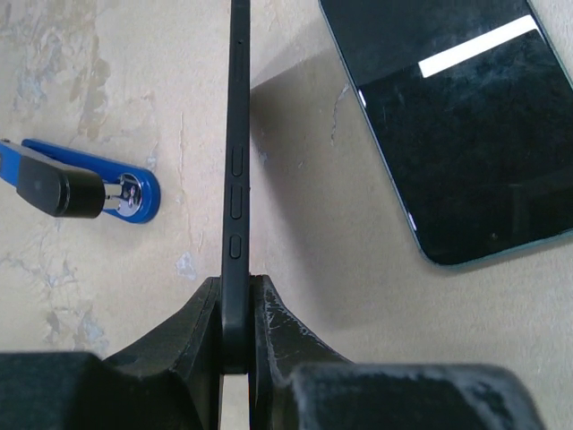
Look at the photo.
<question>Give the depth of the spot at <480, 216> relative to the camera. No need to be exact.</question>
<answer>0.16m</answer>
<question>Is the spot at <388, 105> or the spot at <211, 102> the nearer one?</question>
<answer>The spot at <388, 105></answer>
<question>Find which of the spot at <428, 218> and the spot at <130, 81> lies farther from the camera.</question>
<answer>The spot at <130, 81></answer>
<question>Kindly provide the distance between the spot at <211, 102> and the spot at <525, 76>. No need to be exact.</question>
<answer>0.15m</answer>
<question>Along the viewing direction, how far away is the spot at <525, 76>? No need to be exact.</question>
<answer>0.15m</answer>
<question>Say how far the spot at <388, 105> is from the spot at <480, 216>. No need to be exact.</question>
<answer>0.06m</answer>
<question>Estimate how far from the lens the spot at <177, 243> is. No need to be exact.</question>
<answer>0.24m</answer>
